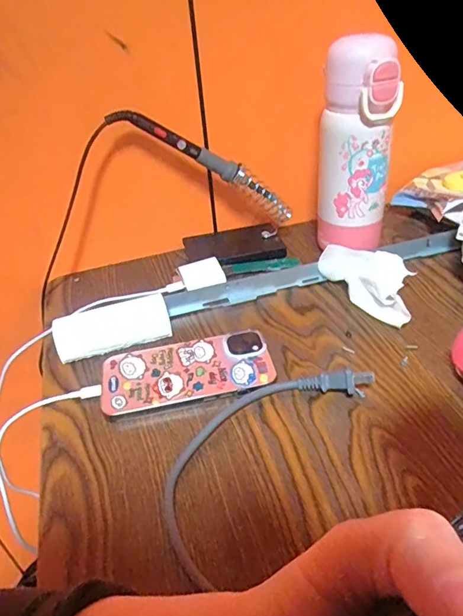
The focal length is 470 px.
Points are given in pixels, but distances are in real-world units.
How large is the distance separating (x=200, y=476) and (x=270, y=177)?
1.343ft

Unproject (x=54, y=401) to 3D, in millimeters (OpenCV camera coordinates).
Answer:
(-150, 80, 395)

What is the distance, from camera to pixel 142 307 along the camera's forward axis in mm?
432

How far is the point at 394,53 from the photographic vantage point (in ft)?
1.30

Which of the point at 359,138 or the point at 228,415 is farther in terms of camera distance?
the point at 359,138

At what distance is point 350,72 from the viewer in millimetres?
401

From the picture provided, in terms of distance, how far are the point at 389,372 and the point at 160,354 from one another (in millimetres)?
199

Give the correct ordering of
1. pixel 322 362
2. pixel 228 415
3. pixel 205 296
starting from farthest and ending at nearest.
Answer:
pixel 205 296 > pixel 322 362 > pixel 228 415

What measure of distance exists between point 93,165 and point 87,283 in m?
0.14

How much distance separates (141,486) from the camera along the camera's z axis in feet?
1.06

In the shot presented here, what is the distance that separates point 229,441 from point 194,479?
0.04 meters

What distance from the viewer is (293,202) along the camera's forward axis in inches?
25.24

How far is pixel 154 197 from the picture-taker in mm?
602

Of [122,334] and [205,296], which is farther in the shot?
[205,296]

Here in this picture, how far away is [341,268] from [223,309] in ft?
0.42

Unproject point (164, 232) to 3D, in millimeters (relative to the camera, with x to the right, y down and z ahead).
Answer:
(-95, -109, 667)

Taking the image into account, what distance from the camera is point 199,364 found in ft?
1.31

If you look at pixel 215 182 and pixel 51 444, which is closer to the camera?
pixel 51 444

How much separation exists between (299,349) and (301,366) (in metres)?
0.02

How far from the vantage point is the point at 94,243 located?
55.9cm

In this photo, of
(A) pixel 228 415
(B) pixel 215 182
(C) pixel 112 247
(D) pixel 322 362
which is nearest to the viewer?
(A) pixel 228 415

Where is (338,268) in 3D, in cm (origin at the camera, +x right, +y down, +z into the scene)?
(10.9, -4.1, 47.7)

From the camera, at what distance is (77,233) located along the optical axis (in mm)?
513
